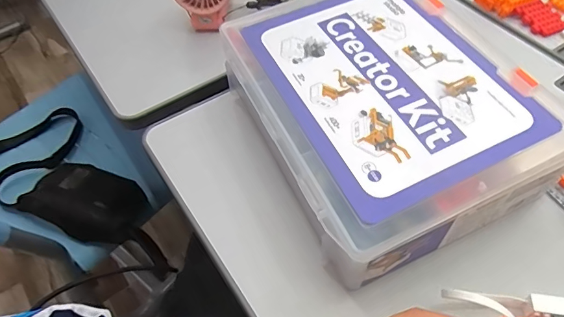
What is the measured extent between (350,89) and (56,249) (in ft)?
1.555

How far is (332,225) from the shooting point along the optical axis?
0.317 meters

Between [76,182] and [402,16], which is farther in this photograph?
[76,182]

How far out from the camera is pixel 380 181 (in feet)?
1.066

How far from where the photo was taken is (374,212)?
12.32 inches

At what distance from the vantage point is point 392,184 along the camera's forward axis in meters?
0.323

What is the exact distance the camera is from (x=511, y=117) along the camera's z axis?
13.75 inches

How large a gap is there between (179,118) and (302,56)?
6.27 inches

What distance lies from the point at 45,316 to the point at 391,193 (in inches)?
12.41

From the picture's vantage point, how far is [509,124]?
346mm

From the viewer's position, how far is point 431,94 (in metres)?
0.367

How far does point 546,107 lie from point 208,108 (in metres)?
0.339

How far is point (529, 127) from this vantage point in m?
0.344

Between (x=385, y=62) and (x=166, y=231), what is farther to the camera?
(x=166, y=231)

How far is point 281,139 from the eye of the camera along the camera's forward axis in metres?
0.365

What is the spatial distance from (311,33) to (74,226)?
0.461 metres

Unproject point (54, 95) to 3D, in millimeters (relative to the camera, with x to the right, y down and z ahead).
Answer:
(-416, -117, 798)

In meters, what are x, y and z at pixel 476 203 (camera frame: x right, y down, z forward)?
(0.151, 0.035, 0.319)

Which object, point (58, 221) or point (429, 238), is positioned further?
point (58, 221)

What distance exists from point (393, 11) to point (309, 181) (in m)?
0.226

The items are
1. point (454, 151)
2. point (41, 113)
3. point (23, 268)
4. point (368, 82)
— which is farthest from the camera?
point (23, 268)

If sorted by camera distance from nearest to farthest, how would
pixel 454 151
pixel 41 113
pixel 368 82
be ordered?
1. pixel 454 151
2. pixel 368 82
3. pixel 41 113

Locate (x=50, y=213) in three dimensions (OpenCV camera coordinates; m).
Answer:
(-0.344, 0.081, 0.653)
